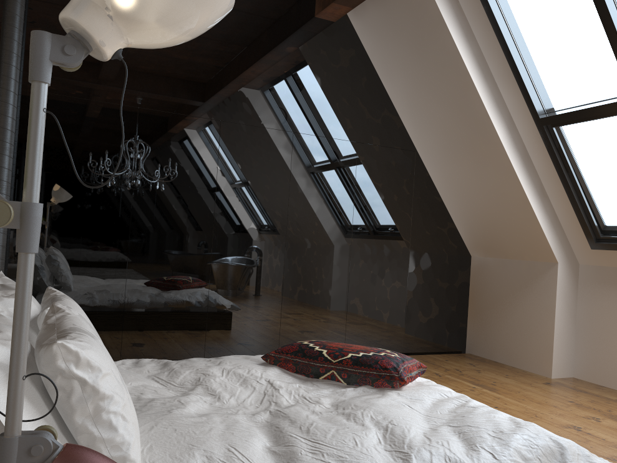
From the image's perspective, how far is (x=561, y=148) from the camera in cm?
435

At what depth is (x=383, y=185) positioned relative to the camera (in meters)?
5.30

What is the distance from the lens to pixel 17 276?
82 centimetres

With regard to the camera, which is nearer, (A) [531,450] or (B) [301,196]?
(A) [531,450]

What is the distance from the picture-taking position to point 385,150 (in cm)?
531

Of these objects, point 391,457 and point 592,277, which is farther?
point 592,277

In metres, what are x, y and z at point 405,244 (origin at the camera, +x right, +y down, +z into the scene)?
(0.96, 0.13, 5.42)

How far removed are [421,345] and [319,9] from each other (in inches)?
131

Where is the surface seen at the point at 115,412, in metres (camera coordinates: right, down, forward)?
(-0.48, 0.45, 1.39)

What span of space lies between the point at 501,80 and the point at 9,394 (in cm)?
435

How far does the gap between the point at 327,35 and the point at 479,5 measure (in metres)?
1.42

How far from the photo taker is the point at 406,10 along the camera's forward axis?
449 cm

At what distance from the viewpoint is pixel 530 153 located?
4602 millimetres

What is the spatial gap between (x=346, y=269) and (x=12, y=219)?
14.5 feet

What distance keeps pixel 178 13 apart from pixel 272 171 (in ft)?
13.1

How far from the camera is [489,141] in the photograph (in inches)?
181

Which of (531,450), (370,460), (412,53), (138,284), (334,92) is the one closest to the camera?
(370,460)

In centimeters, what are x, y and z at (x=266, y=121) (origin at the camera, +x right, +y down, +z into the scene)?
(-36, -95, 479)

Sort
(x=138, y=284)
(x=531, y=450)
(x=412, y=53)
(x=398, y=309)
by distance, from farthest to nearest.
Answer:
(x=398, y=309)
(x=412, y=53)
(x=138, y=284)
(x=531, y=450)

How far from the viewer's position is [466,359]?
17.6 feet

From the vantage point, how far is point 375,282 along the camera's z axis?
5.28 metres

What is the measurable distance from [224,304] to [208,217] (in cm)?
74
